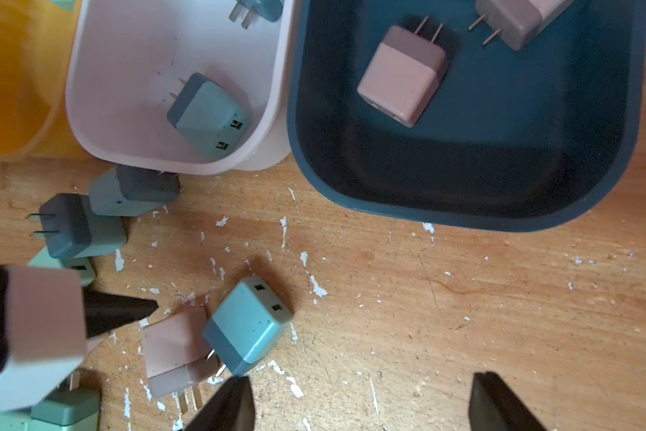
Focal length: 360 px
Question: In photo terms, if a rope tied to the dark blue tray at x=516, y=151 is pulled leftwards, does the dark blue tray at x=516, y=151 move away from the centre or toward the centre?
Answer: toward the centre

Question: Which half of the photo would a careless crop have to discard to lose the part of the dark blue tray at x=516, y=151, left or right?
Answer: right

